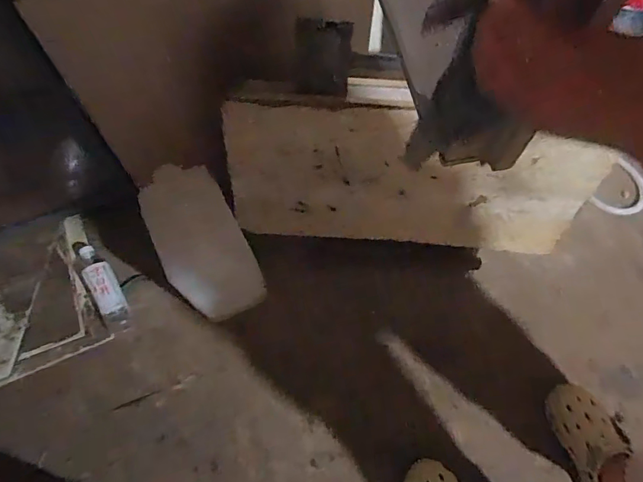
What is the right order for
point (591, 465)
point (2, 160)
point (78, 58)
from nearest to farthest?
point (78, 58), point (591, 465), point (2, 160)

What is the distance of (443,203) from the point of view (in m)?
0.936

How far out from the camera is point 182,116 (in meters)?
0.877

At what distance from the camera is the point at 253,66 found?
0.837 meters

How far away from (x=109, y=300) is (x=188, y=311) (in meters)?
0.187

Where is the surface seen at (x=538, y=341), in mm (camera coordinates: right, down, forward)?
(531, 246, 1123)

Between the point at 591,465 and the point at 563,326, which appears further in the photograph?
the point at 563,326

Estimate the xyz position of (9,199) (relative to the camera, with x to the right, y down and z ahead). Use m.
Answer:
(-0.738, -0.099, 1.084)

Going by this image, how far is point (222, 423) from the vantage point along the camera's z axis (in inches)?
39.88

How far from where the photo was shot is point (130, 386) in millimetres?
1040

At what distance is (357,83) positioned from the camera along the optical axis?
788mm

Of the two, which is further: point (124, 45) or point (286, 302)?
point (286, 302)

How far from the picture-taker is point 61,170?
1118mm

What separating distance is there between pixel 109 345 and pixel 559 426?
1.014 meters

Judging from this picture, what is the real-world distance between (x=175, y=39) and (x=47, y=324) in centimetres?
73.6

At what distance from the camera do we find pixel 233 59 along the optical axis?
0.819 metres

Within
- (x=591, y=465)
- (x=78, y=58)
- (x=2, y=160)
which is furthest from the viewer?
(x=2, y=160)

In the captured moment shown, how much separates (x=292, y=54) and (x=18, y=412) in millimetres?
950

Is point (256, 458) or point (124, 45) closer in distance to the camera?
point (124, 45)

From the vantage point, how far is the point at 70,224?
45.00 inches

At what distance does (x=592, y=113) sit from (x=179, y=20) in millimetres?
653

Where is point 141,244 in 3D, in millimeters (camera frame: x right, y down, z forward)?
(-464, 10, 1184)

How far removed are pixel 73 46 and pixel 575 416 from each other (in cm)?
117.9
